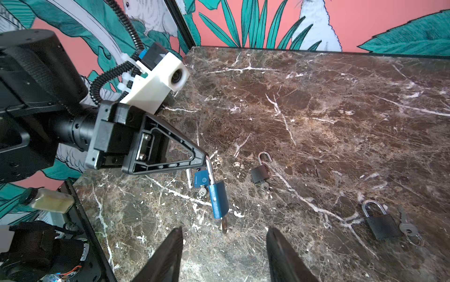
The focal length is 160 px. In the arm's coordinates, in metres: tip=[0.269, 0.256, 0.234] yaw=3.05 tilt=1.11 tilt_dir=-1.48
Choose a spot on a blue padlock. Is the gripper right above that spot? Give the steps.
Blue padlock: pixel (219, 200)
Spot straight below the gripper: (267, 254)
Gap right in the picture ≈ -0.026 m
Gap up in the picture ≈ 0.041 m
Picture right, in the arm's axes = (cos(yaw), sin(yaw)) = (cos(3.05), sin(3.05)) = (-0.996, 0.091)
Picture up, in the arm's axes = (-sin(yaw), cos(yaw)) = (-0.091, -0.996)
Move = gap right × picture right + gap up × picture up = -0.026 × (-0.996, 0.091) + 0.041 × (-0.091, -0.996) = (0.022, -0.043) m
Target = tip + move = (0.269, 0.256) + (0.022, -0.043) = (0.291, 0.213) m
Length of the move = √(0.022² + (-0.043)²) = 0.048 m
Lined up (within 0.02 m)? 0.048 ≥ 0.02, so no
